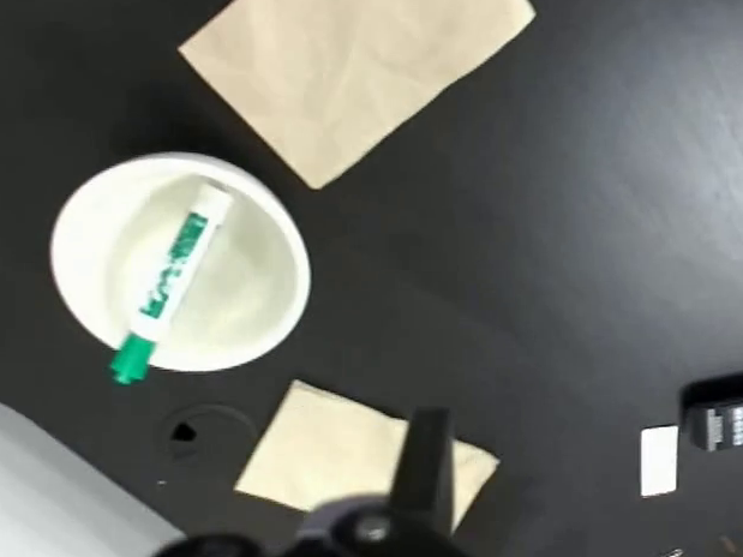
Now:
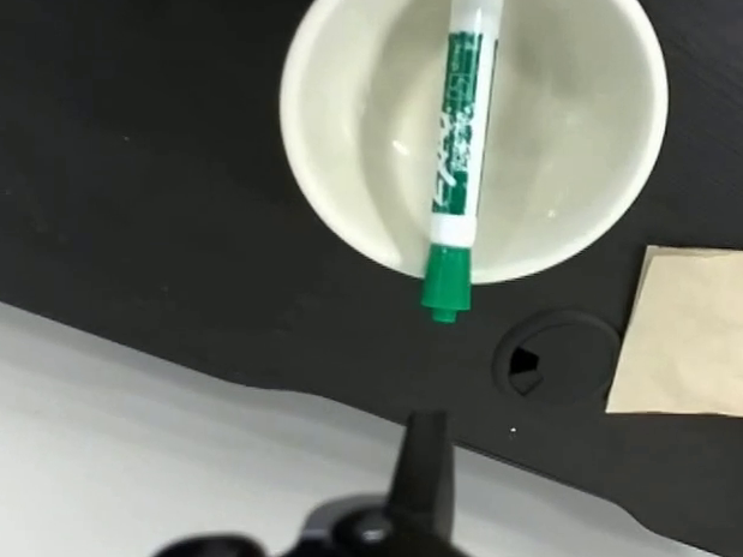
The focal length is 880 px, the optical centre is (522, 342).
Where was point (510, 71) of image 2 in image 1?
[228, 246]
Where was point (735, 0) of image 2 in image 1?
[381, 251]
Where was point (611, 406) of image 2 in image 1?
[240, 485]
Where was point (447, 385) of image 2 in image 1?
[120, 434]
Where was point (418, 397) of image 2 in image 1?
[96, 439]
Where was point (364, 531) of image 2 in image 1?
on the gripper
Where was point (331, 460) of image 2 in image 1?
[8, 473]
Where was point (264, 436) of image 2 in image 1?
out of view
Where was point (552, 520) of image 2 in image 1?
out of view
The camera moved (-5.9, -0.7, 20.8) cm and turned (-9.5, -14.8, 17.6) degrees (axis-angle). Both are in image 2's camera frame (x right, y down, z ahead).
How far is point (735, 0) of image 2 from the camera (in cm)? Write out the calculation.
Same point in image 1: (381, 251)
Lens distortion: small
Corrected for the turn = (381, 251) rotated by (9.5, 14.8, -17.6) degrees = (562, 116)
Parallax in x = 562 - 735 = -173 px
Pixels from centre = 562 - 522 = 40 px
Depth = (focal length * move right - pixels from centre * move ahead) / parallax = (880 * (-5.9) - 40 * 20.8) / (-173) = (-5192 - 832) / (-173) = -6024 / (-173) = 34.8 cm
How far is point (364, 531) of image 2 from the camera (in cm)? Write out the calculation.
Same point in image 1: it moves with the camera, so can't triangulate
Estimated depth: about 11.4 cm
